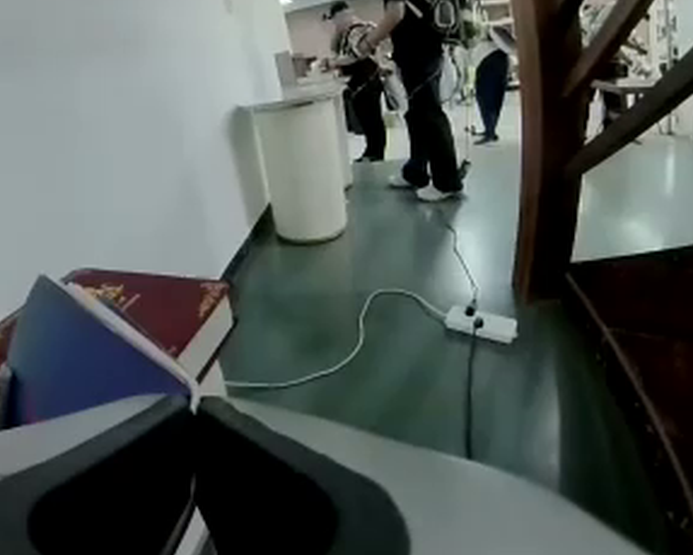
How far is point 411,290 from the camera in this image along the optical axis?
153.3cm

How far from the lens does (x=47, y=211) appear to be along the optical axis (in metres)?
0.60

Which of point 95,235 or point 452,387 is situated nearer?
point 95,235

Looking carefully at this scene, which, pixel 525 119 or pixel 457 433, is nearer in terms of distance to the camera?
pixel 457 433

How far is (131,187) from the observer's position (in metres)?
0.91

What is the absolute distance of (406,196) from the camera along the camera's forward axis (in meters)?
2.46

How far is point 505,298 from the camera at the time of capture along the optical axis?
4.761 ft

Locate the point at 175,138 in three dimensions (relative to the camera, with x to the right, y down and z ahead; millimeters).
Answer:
(-593, -502, 1152)

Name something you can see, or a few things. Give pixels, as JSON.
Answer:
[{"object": "blue book", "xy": [63, 351]}]

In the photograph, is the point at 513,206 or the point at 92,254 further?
the point at 513,206

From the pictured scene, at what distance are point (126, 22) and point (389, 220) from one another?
5.415 feet

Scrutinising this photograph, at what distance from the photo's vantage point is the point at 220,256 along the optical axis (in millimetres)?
1537

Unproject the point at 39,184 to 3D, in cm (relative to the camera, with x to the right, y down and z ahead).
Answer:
(-63.6, -18.8, 57.1)

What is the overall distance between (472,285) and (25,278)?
1498mm

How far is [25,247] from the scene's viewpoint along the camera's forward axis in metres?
0.54

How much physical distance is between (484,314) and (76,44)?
1540mm

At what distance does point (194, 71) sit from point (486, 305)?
4.863 ft

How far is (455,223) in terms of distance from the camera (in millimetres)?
2052
